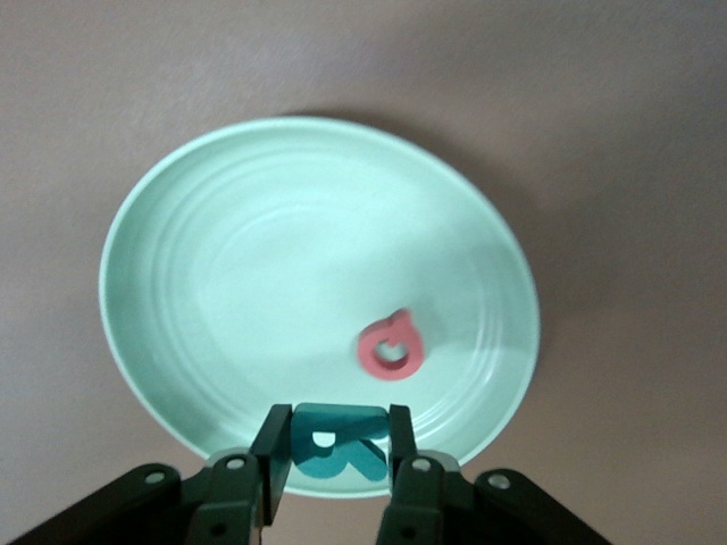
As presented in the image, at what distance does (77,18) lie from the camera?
0.580 feet

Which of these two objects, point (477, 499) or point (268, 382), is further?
point (268, 382)

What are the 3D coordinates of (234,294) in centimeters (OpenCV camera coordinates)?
(-6.7, 0.9, 22.3)

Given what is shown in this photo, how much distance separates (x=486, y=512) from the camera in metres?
0.104

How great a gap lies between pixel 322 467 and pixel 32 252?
19.2 centimetres

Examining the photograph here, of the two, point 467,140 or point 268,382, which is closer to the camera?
point 467,140

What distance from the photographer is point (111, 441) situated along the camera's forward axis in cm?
28.2

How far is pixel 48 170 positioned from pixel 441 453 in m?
0.215

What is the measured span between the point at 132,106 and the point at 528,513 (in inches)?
8.26

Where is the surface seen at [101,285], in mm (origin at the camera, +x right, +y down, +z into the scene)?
(-121, 4, 199)

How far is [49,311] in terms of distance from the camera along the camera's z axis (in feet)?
0.793

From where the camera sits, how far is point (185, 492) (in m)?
0.111

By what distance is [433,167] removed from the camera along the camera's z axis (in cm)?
15.9

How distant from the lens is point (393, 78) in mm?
176

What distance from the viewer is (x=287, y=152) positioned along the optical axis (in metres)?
0.184

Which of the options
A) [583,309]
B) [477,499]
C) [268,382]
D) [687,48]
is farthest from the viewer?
[268,382]

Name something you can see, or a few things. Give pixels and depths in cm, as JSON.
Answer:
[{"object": "pale mint green plate", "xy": [181, 227], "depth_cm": 20.6}, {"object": "teal letter", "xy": [332, 446], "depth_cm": 15.1}]

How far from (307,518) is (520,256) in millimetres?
236
